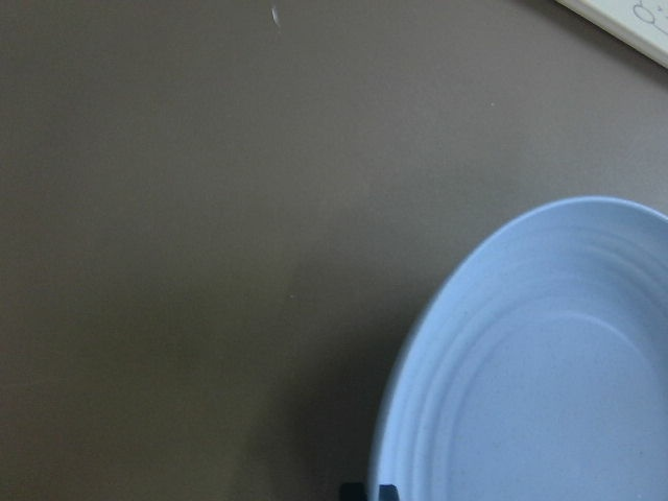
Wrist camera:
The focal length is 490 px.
point (26,137) z-depth (cm): 19
point (62,144) z-depth (cm): 19
point (629,174) z-depth (cm): 29
